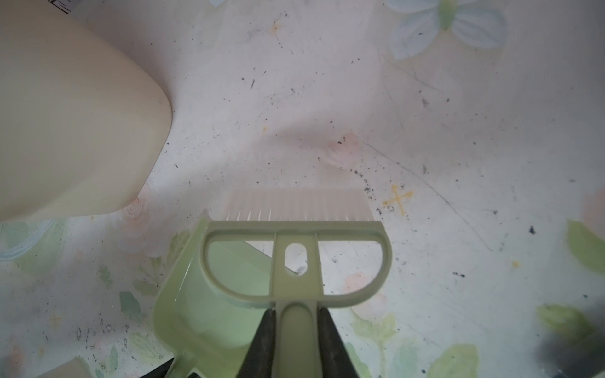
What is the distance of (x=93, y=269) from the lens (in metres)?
0.313

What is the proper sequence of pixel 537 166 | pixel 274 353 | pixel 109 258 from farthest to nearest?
pixel 109 258
pixel 537 166
pixel 274 353

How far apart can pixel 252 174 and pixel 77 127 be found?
0.503ft

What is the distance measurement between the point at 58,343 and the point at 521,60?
0.663 m

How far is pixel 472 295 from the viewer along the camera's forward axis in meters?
0.172

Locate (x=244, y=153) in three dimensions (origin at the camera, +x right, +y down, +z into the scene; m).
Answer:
(-0.058, -0.049, 0.237)

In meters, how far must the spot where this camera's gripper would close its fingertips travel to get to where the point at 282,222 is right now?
0.042

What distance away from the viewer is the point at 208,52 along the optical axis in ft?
0.830

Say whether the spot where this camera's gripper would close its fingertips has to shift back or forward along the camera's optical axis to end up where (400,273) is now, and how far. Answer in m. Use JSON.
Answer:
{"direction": "forward", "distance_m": 0.094}

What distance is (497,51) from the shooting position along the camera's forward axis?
16.9cm

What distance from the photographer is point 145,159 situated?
0.848ft

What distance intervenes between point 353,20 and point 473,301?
256 millimetres

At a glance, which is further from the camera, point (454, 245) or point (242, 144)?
point (242, 144)

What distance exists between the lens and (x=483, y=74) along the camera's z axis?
171 mm

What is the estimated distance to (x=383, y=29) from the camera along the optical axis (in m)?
0.194

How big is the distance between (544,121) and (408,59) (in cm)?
11.1

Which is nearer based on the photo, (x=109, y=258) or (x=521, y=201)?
(x=521, y=201)

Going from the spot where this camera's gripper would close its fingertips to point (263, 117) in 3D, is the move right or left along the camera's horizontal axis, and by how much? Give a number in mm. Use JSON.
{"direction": "left", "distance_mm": 34}

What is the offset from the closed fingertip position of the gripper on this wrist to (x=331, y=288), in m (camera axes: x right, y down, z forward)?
(0.035, 0.030, 0.112)

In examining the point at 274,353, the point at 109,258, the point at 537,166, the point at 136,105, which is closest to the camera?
the point at 274,353

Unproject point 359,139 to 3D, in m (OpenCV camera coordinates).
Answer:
(0.060, -0.054, 0.200)

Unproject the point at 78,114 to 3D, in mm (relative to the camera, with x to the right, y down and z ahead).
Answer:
(-185, -69, 180)

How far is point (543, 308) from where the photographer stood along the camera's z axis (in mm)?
159

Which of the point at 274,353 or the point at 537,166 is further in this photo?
the point at 537,166

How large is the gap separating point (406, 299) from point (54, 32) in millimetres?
354

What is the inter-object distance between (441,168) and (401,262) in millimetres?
83

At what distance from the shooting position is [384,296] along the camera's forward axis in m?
0.192
